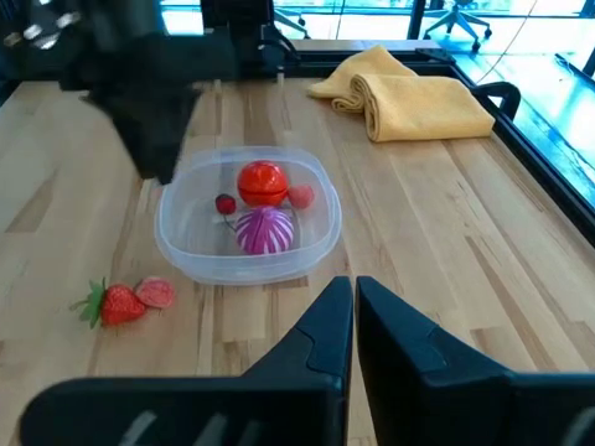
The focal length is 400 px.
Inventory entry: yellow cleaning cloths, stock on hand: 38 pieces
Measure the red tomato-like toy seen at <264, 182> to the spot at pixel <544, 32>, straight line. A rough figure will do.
around 157 in
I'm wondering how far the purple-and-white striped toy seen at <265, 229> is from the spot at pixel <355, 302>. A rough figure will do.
around 12 in
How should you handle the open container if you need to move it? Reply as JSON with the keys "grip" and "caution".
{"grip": "hold it gently by a side wall or the rim", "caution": "keep it level so the items inside do not spill out"}
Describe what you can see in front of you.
A clear container on a table holds several small items that look like toy food, including a red tomato-like one and a purple-and-white striped one. A strawberry-like item with green leaves and a pinkish piece lie outside it, and folded yellow cloth sits near the far edge. Dark gripper parts show in the foreground, and another dark, blurry mechanism is at the upper left.
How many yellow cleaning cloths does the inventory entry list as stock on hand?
The entry lists 38 pieces in stock.
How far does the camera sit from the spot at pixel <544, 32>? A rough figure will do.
around 132 in
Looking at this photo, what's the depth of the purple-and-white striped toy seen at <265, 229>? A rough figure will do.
around 15 in
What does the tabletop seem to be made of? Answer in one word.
Wood
